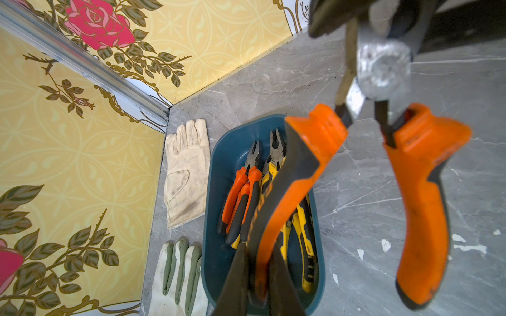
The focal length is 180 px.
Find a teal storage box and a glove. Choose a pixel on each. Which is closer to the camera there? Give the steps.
Teal storage box: at (232, 146), depth ≈ 33.5 cm
Glove: at (187, 145), depth ≈ 45.4 cm
Depths: 33.5 < 45.4
Closer: teal storage box
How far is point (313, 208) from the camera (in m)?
0.21
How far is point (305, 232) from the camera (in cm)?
21.4
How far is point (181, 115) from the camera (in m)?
0.54
